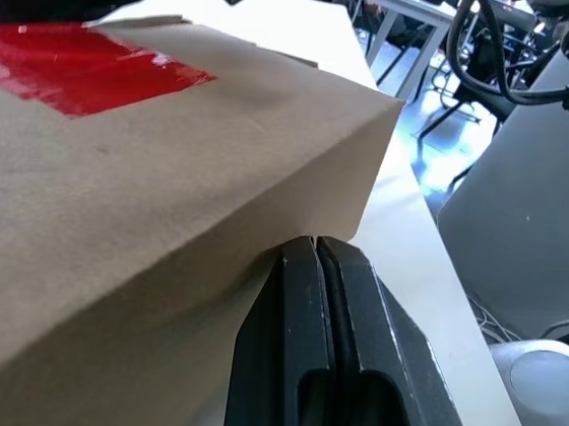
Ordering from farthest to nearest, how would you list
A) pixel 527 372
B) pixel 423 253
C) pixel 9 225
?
1. pixel 527 372
2. pixel 423 253
3. pixel 9 225

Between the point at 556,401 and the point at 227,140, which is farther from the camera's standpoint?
the point at 556,401

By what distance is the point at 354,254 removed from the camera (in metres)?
0.080

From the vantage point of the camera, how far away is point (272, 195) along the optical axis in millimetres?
80

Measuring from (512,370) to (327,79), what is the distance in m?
0.328

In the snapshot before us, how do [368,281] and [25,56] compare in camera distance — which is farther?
[25,56]

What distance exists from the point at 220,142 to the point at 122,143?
2.0 cm

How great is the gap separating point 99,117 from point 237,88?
4.3 centimetres

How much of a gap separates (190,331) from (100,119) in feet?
0.157

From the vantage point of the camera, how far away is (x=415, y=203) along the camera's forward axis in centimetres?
26.9

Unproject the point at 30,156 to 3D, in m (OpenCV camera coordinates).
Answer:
(-0.044, -0.010, 0.070)

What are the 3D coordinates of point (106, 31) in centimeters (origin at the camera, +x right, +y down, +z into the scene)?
(-5.8, -5.9, 13.2)

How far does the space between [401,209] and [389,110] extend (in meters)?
0.134

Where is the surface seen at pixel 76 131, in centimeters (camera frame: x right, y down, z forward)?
(-4.1, -1.6, 7.9)

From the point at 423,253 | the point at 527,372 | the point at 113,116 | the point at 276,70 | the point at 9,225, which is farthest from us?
the point at 527,372

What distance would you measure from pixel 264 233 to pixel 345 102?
0.203 feet

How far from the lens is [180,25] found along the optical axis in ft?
0.518

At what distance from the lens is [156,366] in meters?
0.072

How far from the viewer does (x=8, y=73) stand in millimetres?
93

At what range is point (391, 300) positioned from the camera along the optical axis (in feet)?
0.224

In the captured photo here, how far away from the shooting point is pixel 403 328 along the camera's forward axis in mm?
64

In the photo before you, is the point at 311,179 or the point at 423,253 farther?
the point at 423,253

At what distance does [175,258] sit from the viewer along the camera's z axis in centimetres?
6.1
